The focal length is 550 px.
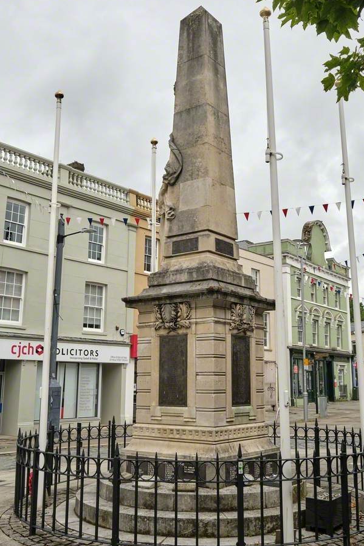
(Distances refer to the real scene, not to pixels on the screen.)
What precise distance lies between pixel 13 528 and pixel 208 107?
7711 millimetres

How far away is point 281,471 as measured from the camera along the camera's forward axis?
700 centimetres

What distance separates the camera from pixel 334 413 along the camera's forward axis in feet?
116

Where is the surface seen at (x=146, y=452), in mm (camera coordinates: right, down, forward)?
(-577, 2943, 9254)

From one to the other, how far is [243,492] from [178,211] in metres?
5.24

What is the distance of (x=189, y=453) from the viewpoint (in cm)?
883

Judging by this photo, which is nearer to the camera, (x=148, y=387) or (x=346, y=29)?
(x=346, y=29)

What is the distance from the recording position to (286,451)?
7539mm

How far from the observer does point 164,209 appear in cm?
1079

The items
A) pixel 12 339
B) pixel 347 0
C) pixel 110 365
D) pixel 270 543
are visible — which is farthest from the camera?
pixel 110 365

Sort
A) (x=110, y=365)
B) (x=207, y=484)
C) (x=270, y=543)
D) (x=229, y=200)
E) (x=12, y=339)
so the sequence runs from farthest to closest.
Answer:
(x=110, y=365), (x=12, y=339), (x=229, y=200), (x=207, y=484), (x=270, y=543)

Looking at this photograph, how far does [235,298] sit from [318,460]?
308 centimetres

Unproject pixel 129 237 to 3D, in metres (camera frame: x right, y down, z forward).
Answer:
(-2.67, -1.84, 28.33)

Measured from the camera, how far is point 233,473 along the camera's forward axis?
8.95 m

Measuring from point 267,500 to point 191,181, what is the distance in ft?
18.3

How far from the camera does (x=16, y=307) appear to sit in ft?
76.0

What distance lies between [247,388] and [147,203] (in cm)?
2123

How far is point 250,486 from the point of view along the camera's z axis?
8.63m

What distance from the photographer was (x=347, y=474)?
7.10 m

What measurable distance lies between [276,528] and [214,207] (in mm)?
5326

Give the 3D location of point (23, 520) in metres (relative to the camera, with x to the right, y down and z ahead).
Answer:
(-2.34, 3.65, 8.40)

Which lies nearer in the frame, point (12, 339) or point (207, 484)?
point (207, 484)

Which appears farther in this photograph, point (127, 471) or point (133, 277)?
point (133, 277)
